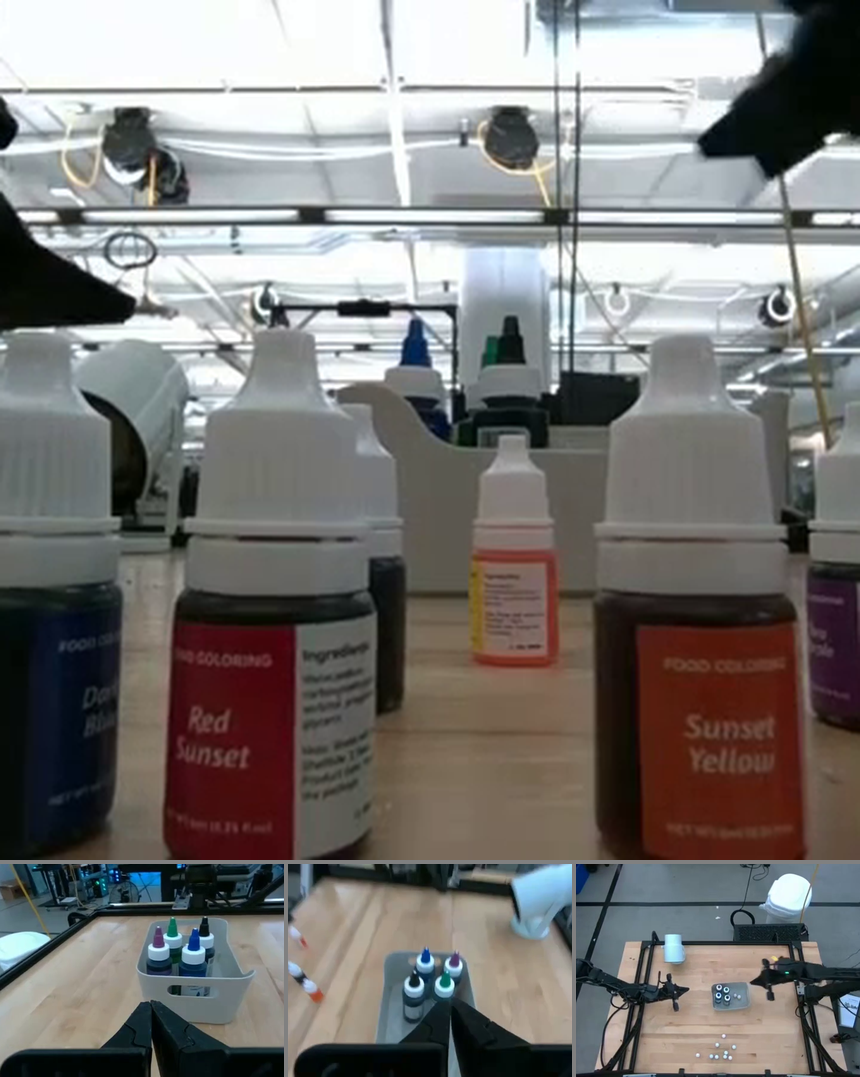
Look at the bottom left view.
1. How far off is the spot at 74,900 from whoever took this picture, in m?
4.299m
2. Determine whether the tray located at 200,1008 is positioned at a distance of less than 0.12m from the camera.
no
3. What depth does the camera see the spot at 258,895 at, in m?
0.592m
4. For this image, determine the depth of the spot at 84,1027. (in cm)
27.3cm
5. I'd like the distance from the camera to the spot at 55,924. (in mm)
3317mm
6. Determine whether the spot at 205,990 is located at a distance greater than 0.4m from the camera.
no
